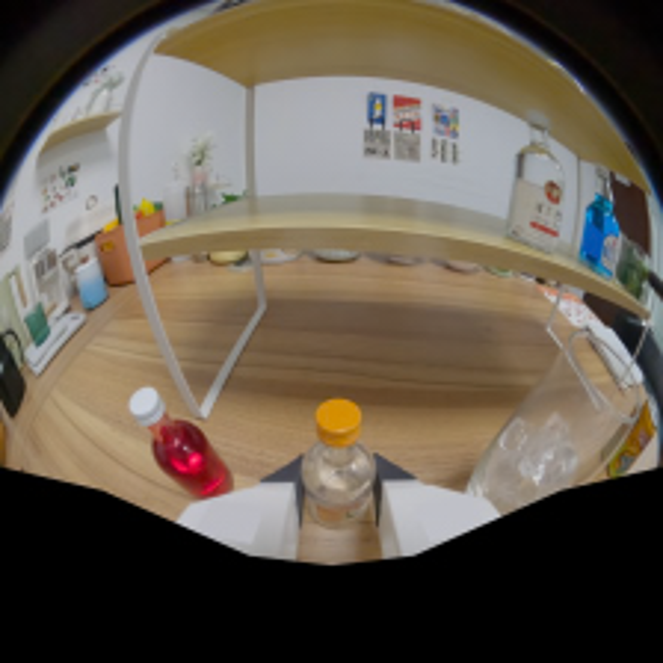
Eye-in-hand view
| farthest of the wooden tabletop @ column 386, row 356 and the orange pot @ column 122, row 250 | The orange pot. |
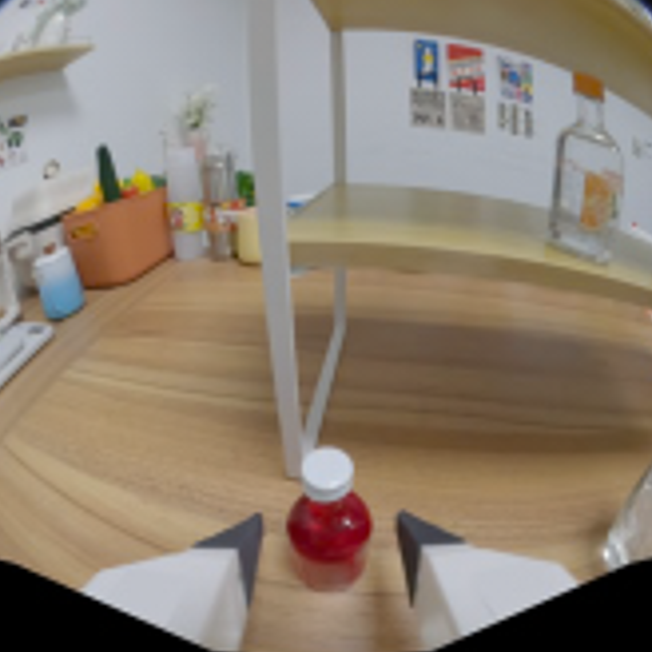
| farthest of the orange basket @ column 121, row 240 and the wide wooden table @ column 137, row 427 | The orange basket. |
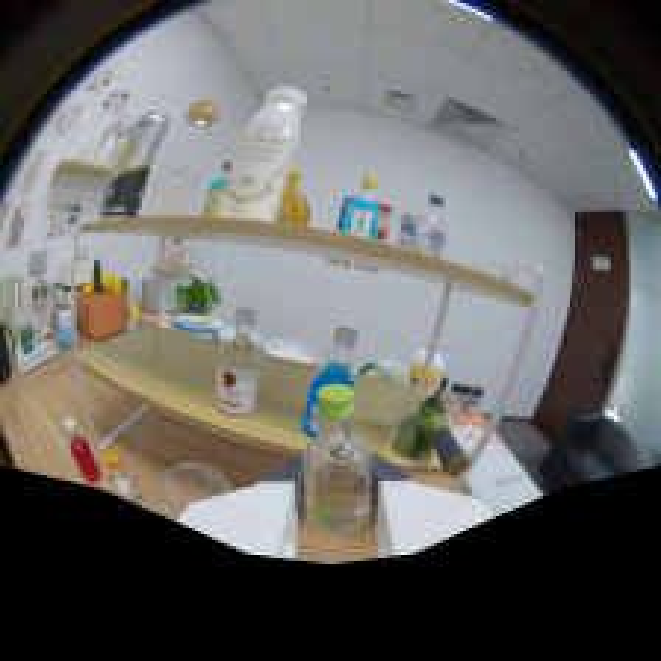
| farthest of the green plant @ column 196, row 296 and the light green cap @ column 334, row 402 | The green plant. |
